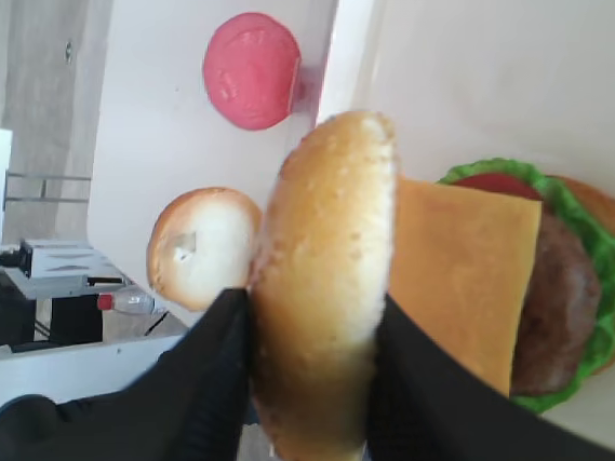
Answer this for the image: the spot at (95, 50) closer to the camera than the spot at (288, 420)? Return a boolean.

false

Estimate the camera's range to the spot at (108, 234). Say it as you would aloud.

seventy-one centimetres

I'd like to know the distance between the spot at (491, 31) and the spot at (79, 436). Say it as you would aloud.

twenty-nine centimetres

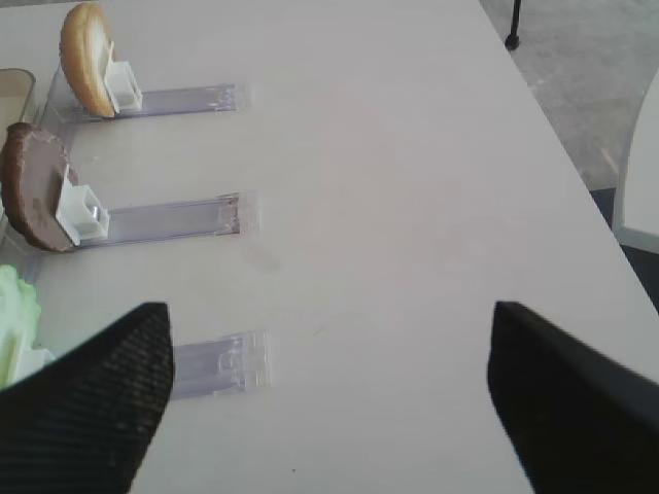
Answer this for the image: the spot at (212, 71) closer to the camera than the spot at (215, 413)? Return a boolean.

false

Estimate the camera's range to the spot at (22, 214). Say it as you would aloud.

thirty-two centimetres

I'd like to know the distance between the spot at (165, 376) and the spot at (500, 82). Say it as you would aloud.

forty-nine centimetres

